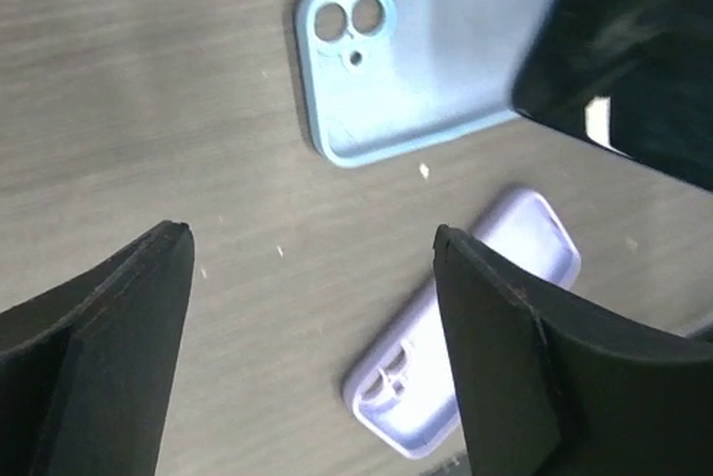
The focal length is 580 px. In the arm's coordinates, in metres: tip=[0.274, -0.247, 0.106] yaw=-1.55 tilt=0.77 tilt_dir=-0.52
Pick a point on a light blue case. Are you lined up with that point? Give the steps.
Light blue case: at (413, 84)
Where the gripper would land if it went straight down: (208, 163)
Offset right in the image ≈ 0.097 m
Offset up in the image ≈ 0.028 m
Image right, in the arm's axes = (cos(yaw), sin(yaw)) = (cos(-1.55), sin(-1.55)) = (0.021, -1.000)
Image up, in the arm's axes = (-sin(yaw), cos(yaw)) = (1.000, 0.021)
Move = offset right · image right + offset up · image up = 0.097 · (0.021, -1.000) + 0.028 · (1.000, 0.021) = (0.030, -0.096) m
Target = tip + move = (0.274, -0.247) + (0.030, -0.096) = (0.304, -0.343) m
Distance to move = √(0.030² + (-0.096)²) = 0.101 m
Lined up (within 0.02 m)? 0.101 ≥ 0.02, so no
